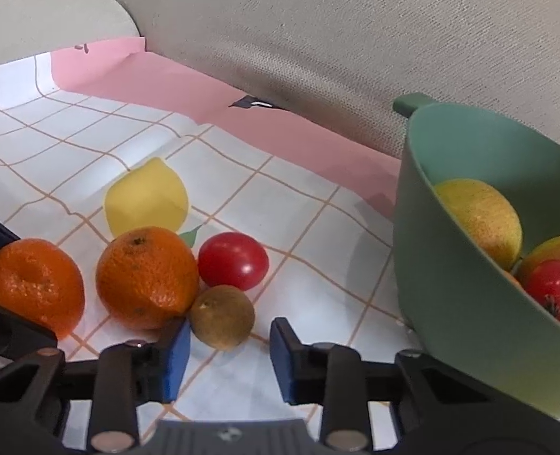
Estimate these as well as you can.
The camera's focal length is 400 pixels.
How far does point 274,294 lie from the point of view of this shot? Seen from the camera, point 274,294 lies at a depth of 188 mm.
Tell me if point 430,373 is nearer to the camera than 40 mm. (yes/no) No
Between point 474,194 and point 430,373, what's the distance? Taking depth into account, point 474,194 and point 430,373 are 134 mm apart.
